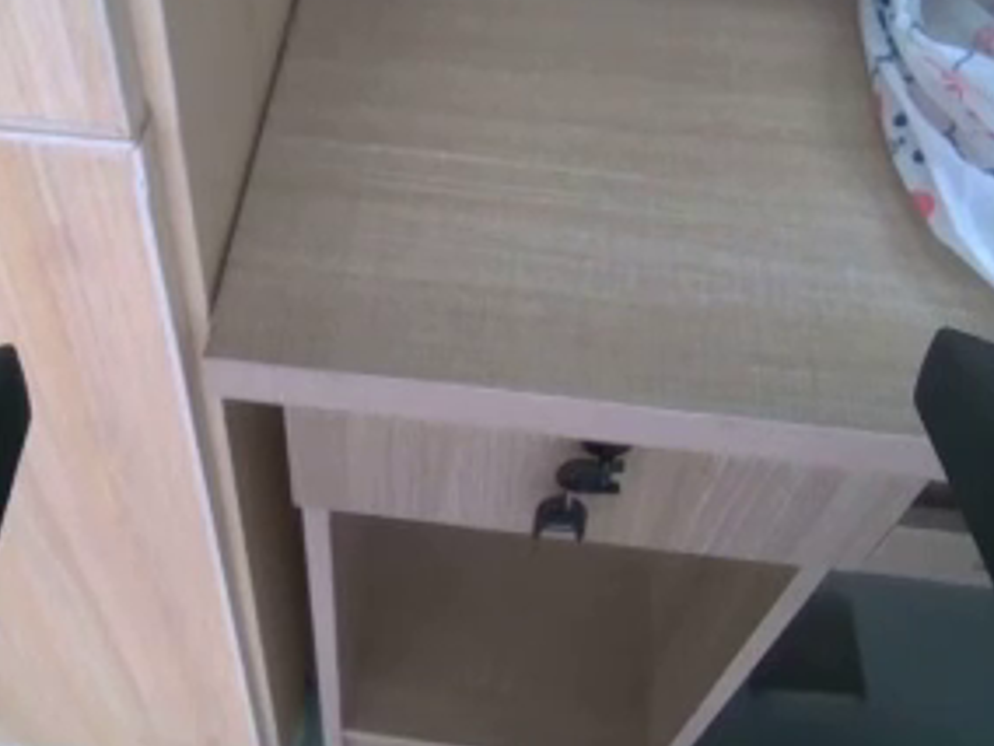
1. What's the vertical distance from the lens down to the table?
0.379 meters
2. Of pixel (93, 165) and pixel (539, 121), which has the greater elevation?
pixel (93, 165)
